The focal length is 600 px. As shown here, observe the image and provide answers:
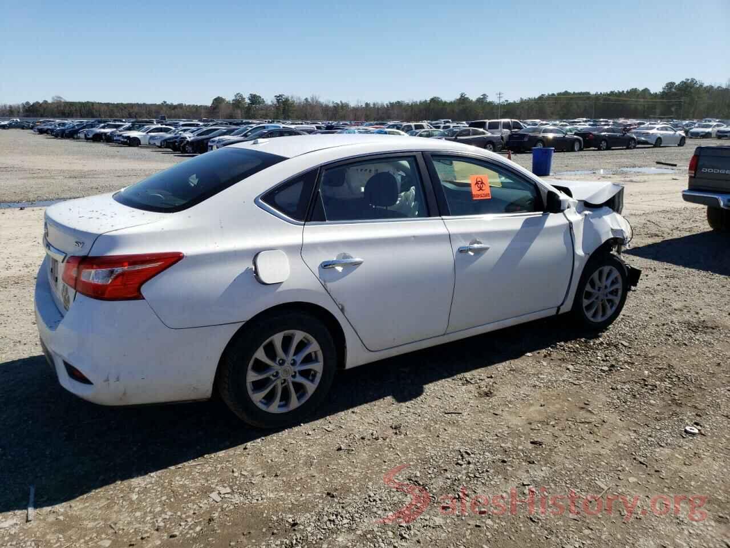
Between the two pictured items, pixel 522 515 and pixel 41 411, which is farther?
pixel 41 411

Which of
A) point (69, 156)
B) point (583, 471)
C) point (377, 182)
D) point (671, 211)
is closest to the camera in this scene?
point (583, 471)

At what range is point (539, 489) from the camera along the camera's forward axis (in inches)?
123

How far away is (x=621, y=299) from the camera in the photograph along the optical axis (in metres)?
5.31

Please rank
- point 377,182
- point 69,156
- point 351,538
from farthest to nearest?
point 69,156, point 377,182, point 351,538

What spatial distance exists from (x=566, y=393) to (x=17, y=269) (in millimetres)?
6406

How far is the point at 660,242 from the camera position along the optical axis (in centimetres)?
926

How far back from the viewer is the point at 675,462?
11.1 feet

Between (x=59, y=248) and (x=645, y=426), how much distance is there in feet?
12.1

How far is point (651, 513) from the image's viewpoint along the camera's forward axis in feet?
9.71

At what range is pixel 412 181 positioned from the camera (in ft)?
13.5

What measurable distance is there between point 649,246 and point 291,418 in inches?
286

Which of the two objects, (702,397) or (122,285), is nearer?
(122,285)

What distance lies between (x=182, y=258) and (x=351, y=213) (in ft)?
3.71

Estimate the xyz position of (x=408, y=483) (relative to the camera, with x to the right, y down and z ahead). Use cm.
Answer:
(23, 110, 315)

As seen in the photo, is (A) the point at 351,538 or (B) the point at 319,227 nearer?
(A) the point at 351,538

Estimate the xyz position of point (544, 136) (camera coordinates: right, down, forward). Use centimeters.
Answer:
(998, -763, 3334)

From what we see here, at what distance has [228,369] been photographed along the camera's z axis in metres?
3.31

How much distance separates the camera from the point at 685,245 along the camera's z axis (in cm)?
904

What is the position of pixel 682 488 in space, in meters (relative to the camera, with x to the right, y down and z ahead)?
(1.67, 1.13, 3.16)

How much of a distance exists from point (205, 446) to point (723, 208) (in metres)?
8.94

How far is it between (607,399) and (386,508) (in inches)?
78.0

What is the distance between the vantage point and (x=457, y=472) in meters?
3.25
